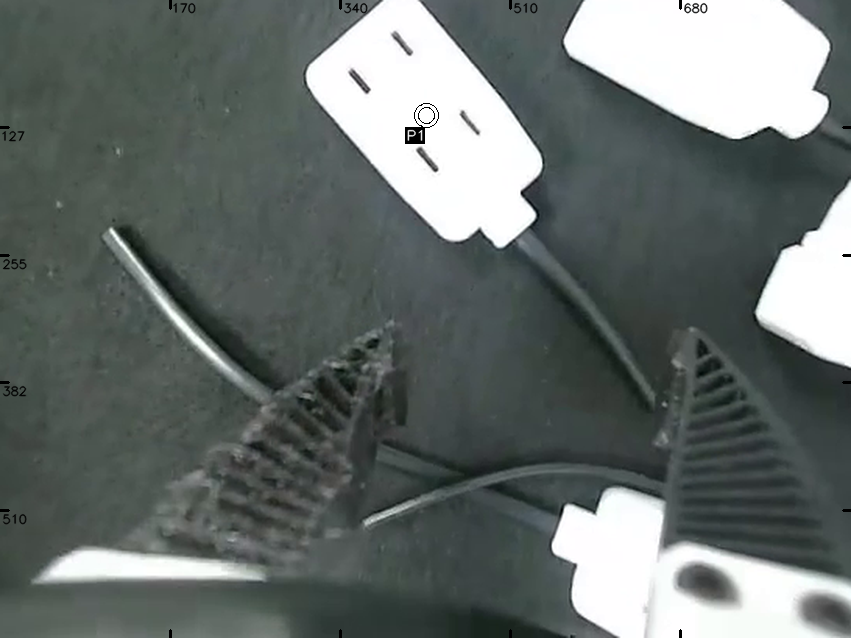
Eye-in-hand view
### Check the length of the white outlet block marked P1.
6 cm

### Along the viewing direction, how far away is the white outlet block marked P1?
15 cm

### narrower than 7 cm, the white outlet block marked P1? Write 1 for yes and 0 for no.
1

